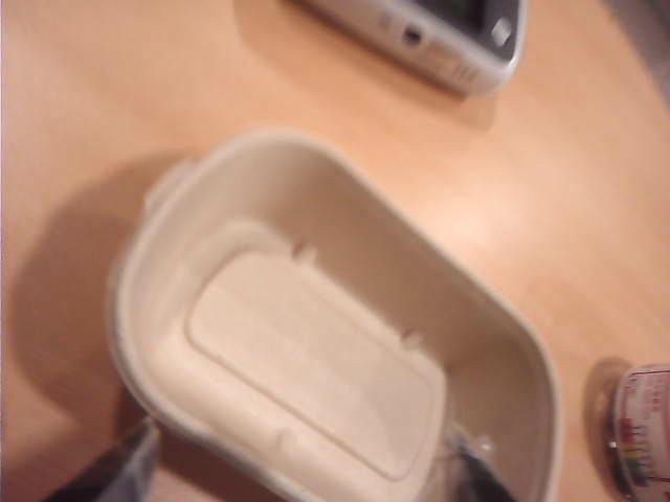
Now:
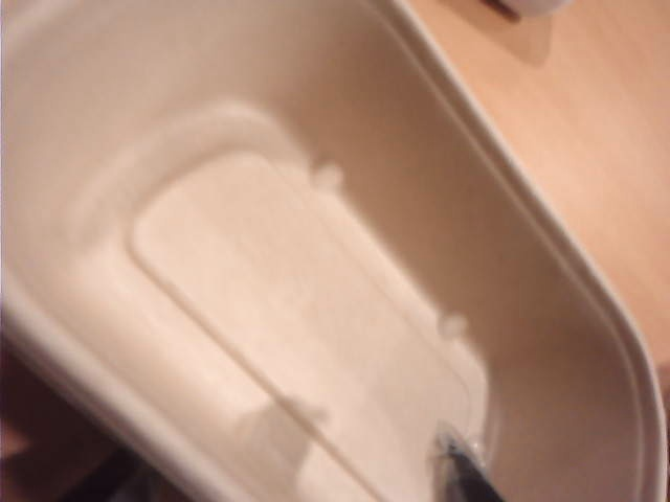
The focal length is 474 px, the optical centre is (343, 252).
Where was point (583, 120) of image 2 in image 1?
[525, 169]
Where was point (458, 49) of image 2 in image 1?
[420, 131]
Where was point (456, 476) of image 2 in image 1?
on the gripper
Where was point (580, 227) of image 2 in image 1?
[523, 254]
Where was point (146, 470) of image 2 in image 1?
on the gripper
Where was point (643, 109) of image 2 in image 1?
[581, 149]
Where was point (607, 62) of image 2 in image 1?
[547, 116]
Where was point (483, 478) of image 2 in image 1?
on the gripper
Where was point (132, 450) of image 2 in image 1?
on the gripper
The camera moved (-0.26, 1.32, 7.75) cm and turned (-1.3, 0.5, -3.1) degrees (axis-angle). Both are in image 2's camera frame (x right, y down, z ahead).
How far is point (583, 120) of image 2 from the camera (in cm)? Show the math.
Same point in image 1: (525, 169)
Lens distortion: small
Corrected for the turn = (525, 169) rotated by (1.3, -0.5, 3.1) degrees = (525, 168)
Disparity in x = 525 - 583 = -58 px
Pixels from centre = 525 - 343 = 182 px
Depth = (focal length · move right - pixels from centre · move ahead) / disparity = (474 · (-0.26) - 182 · 7.75) / (-58) = (-123.24 - 1410.5) / (-58) = -1533.74 / (-58) = 26.4 cm
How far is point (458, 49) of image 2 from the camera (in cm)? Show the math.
Same point in image 1: (420, 131)
Lens distortion: small
Corrected for the turn = (420, 131) rotated by (1.3, -0.5, 3.1) degrees = (423, 124)
Disparity in y = 124 - 49 = 75 px
Pixels from centre = 124 - 252 = -128 px
Depth = (focal length · move down - pixels from centre · move ahead) / disparity = (474 · 1.32 - (-128) · 7.75) / 75 = (625.68 - (-992)) / 75 = 1617.68 / 75 = 21.6 cm
